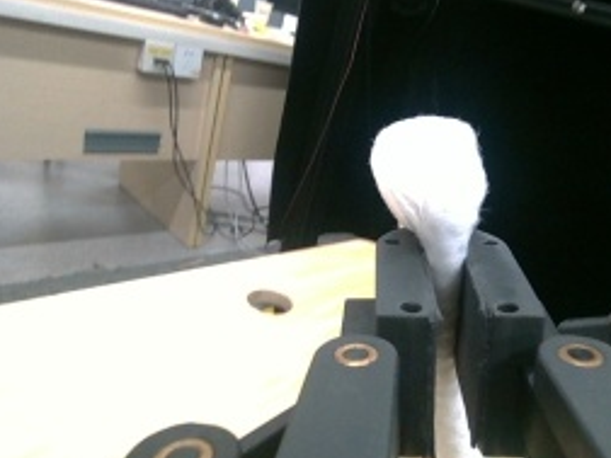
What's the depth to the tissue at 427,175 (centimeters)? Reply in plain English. That's 10 centimeters.
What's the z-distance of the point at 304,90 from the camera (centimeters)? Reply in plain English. Estimated at 154 centimeters.
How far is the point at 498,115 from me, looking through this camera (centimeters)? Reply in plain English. The camera is 131 centimeters from the point at 498,115.
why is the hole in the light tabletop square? it isn't square, the hole in the tabletop is round.
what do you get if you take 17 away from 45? 45 minus 17 is 28.
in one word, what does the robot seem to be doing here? grasping
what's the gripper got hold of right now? a soft white bunched-up cloth or tissue
